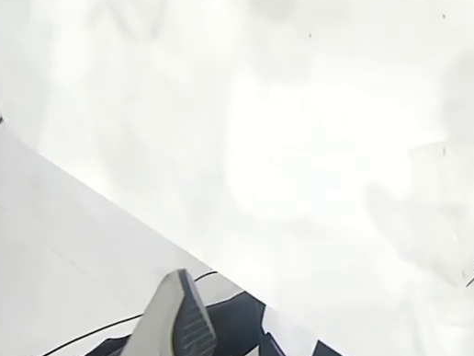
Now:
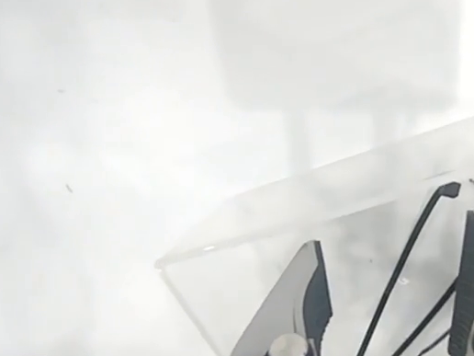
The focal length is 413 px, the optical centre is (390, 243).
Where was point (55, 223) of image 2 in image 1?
[330, 139]
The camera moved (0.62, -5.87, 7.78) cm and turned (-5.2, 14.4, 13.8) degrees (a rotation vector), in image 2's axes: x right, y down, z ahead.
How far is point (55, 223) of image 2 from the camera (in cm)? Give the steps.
Same point in image 1: (330, 139)
Lens distortion: small
Corrected for the turn = (330, 139) rotated by (5.2, -14.4, -13.8) degrees = (184, 121)
Parallax in x = 184 - 55 = 129 px
Pixels from centre = 184 - 390 = -206 px
Depth = (focal length * move right - pixels from centre * move ahead) / parallax = (413 * 0.62 - (-206) * 7.78) / 129 = (256.06 - (-1602.68)) / 129 = 1858.74 / 129 = 14.4 cm
